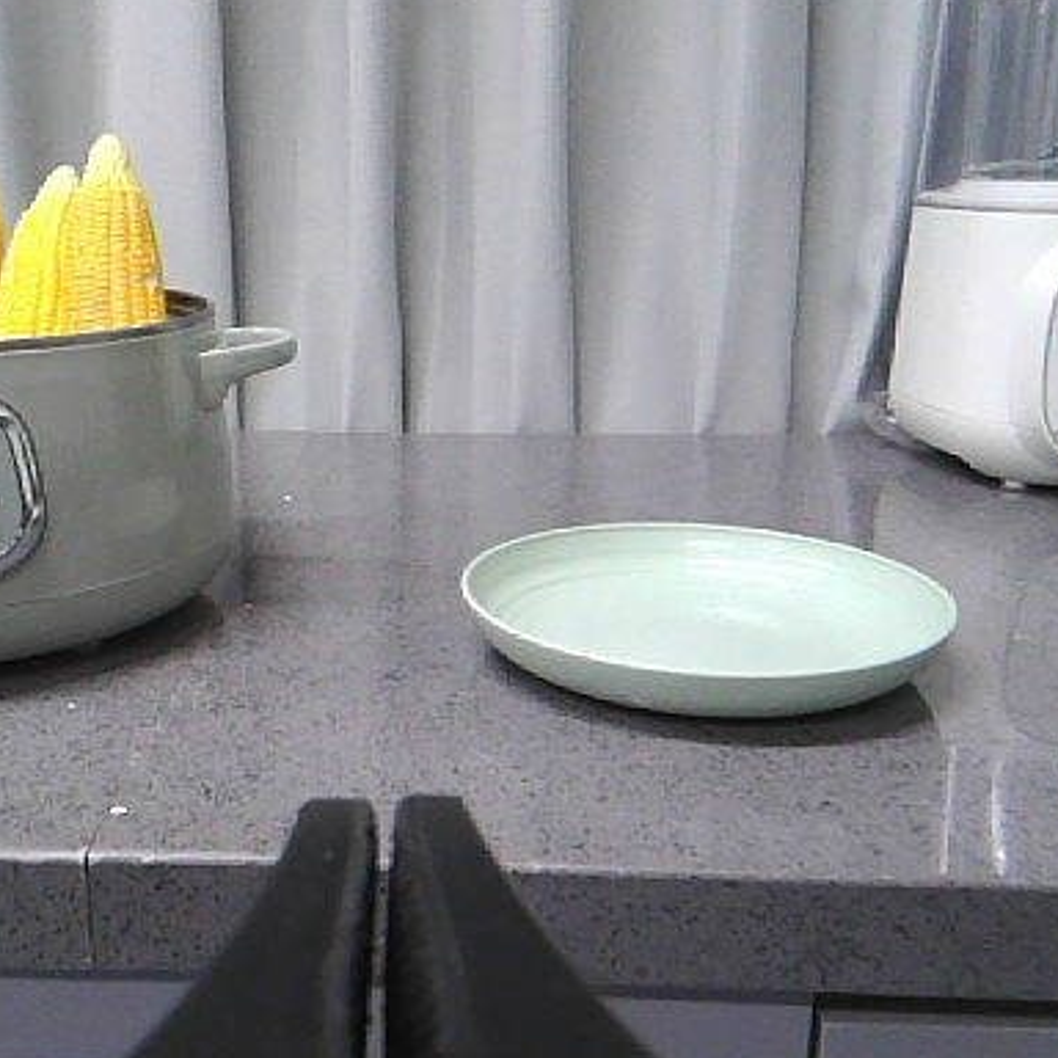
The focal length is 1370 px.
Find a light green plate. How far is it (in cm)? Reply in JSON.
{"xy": [654, 615], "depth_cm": 60.2}
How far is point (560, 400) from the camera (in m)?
1.019
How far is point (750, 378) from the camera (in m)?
1.006
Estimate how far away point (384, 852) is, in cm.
37.9
